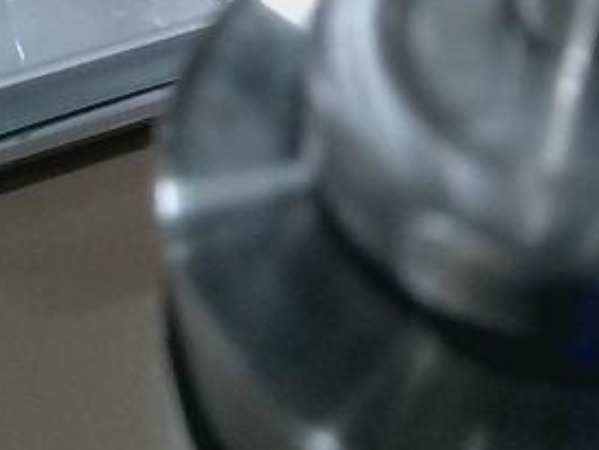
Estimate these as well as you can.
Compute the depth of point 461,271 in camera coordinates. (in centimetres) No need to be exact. 8 centimetres
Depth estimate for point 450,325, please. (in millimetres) 81 millimetres
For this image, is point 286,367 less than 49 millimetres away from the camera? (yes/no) no
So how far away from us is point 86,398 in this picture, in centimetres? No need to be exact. 24 centimetres
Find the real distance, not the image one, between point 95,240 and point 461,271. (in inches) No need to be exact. 8 inches
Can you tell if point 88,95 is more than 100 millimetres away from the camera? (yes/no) yes
